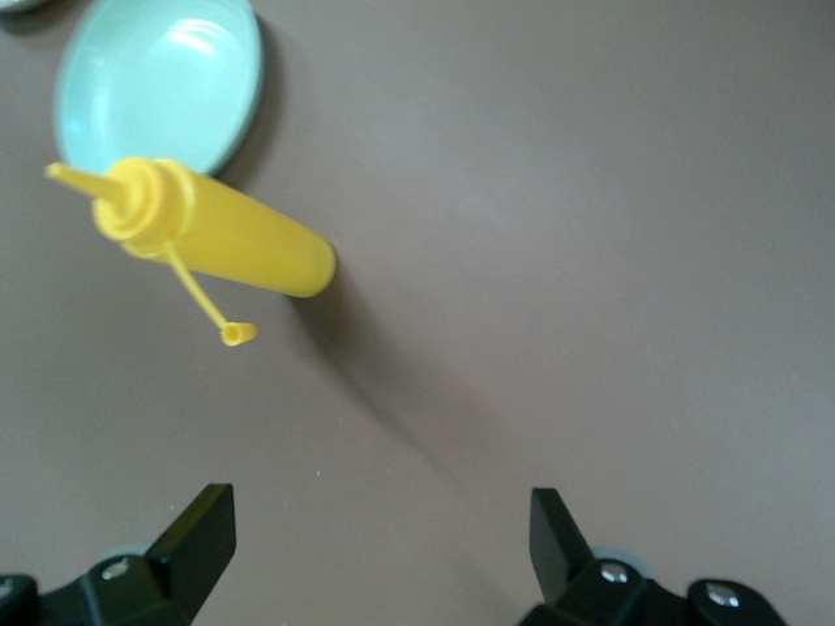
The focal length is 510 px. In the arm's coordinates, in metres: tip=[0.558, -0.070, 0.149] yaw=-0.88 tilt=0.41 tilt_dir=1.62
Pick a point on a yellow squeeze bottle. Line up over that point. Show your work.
Yellow squeeze bottle: at (170, 214)
Going straight down, the gripper lands at: (483, 442)
Gap right in the image ≈ -0.106 m
Gap up in the image ≈ 0.111 m
Image right, in the arm's axes = (cos(yaw), sin(yaw)) = (cos(-0.88), sin(-0.88)) = (0.637, -0.771)
Image up, in the arm's axes = (-sin(yaw), cos(yaw)) = (0.771, 0.637)
Move = gap right × image right + gap up × image up = -0.106 × (0.637, -0.771) + 0.111 × (0.771, 0.637) = (0.018, 0.152) m
Goal = tip + move = (0.558, -0.070) + (0.018, 0.152) = (0.576, 0.082) m
Distance to move = √(0.018² + 0.152²) = 0.153 m
Lined up already (within 0.02 m)? 0.153 ≥ 0.02, so no
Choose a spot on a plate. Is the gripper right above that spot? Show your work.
Plate: at (161, 77)
Going straight down, the gripper lands at: (483, 442)
Gap right in the image ≈ -0.262 m
Gap up in the image ≈ 0.289 m
Image right, in the arm's axes = (cos(yaw), sin(yaw)) = (cos(-0.88), sin(-0.88)) = (0.637, -0.771)
Image up, in the arm's axes = (-sin(yaw), cos(yaw)) = (0.771, 0.637)
Move = gap right × image right + gap up × image up = -0.262 × (0.637, -0.771) + 0.289 × (0.771, 0.637) = (0.056, 0.386) m
Goal = tip + move = (0.558, -0.070) + (0.056, 0.386) = (0.614, 0.316) m
Distance to move = √(0.056² + 0.386²) = 0.390 m
Lined up (within 0.02 m)? 0.390 ≥ 0.02, so no
